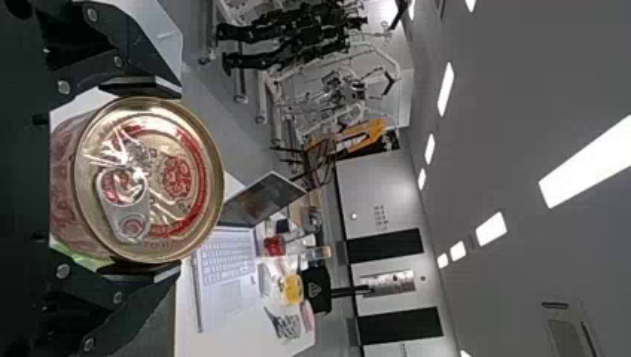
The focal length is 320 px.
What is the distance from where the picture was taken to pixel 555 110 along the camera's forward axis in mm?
2575

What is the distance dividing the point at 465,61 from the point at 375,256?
3.90 m

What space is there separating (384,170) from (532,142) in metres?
3.70

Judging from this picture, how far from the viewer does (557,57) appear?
2.47 meters

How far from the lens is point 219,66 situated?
9.668 ft

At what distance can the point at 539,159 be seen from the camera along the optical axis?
2870mm

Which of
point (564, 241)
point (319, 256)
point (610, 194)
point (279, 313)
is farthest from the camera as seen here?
point (564, 241)

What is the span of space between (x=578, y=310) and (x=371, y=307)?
14.341ft

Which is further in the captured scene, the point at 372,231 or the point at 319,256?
the point at 372,231

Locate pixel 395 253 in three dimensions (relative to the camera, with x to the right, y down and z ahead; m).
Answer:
(1.491, 1.518, 6.402)

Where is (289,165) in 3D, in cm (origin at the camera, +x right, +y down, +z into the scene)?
(-43.7, -16.3, 466.2)

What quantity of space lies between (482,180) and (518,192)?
2.777 ft

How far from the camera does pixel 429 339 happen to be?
629.0cm

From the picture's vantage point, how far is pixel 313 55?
2.96 m

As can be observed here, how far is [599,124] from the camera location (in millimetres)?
2157

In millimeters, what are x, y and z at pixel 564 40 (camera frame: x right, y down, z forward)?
(1819, -1014, 2378)

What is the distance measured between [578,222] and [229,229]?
8.931 ft

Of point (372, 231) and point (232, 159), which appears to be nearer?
point (232, 159)

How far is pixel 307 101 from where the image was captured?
4.39 metres

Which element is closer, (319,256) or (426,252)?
(319,256)

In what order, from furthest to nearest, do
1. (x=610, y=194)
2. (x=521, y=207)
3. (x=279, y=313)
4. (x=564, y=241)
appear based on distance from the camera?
(x=521, y=207)
(x=564, y=241)
(x=610, y=194)
(x=279, y=313)

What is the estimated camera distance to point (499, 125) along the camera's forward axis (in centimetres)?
351.8

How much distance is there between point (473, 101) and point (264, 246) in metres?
3.81
